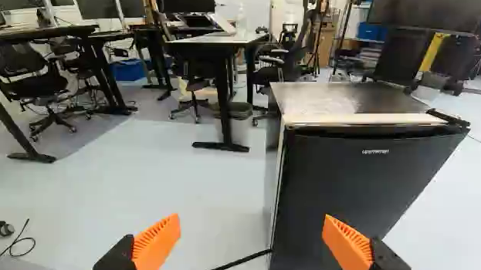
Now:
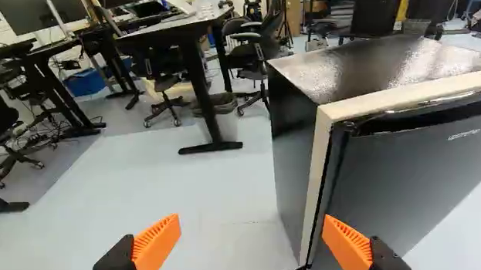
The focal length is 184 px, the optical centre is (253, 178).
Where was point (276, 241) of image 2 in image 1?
[255, 232]
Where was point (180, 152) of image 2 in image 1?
[193, 145]
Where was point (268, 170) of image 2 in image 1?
[264, 174]
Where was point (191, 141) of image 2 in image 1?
[205, 137]
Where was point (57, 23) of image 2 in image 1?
[118, 16]
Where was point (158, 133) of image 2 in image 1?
[179, 125]
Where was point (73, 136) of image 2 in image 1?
[107, 113]
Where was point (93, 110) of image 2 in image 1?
[129, 95]
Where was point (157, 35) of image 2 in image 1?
[197, 48]
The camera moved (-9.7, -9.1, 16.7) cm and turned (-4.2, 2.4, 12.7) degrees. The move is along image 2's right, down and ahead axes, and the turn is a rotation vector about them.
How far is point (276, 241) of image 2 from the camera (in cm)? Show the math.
Match in image 1: (255, 232)
Lens distortion: small
Without the rotation = (255, 232) rotated by (4.2, -2.4, -12.7) degrees = (258, 217)
Shift in y = 217 − 241 = -24 px
Pixels from centre = 217 − 178 = 39 px
Depth = (focal length × move down − pixels from centre × move ahead) ÷ shift = (184 × (-9.1) − 39 × 16.7) ÷ (-24) = (-1674.4 − 651.3) ÷ (-24) = -2325.7 ÷ (-24) = 96.9 cm
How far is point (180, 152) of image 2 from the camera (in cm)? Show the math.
Match in image 1: (193, 145)
Lens distortion: small
Without the rotation = (193, 145) rotated by (4.2, -2.4, -12.7) degrees = (176, 146)
Shift in y = 146 − 152 = -6 px, too small to triangulate
Estimated depth ≈ 164.2 cm
